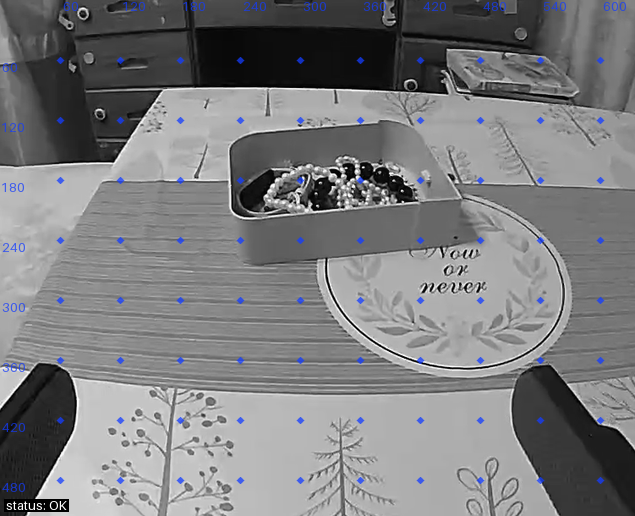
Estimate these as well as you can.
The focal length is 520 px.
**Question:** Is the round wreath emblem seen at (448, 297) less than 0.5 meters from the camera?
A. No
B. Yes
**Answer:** B

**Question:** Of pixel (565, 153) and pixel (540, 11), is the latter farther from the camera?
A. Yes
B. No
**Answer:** A

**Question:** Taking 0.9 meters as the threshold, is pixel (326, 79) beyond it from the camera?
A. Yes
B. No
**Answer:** A

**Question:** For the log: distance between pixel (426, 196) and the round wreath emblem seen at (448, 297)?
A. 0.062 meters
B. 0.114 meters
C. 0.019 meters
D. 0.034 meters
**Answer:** B

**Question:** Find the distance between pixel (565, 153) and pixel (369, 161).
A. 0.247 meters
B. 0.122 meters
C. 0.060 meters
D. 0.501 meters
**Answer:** A

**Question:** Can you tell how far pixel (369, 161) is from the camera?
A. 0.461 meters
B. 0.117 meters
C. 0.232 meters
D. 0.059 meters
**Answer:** A

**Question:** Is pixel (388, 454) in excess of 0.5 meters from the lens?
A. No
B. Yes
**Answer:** A

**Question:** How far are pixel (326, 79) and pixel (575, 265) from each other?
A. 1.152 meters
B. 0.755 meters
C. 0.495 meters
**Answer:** A

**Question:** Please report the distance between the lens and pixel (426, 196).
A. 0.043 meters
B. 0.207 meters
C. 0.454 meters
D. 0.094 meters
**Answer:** C

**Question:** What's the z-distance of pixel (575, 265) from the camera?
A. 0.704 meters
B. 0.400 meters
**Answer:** B

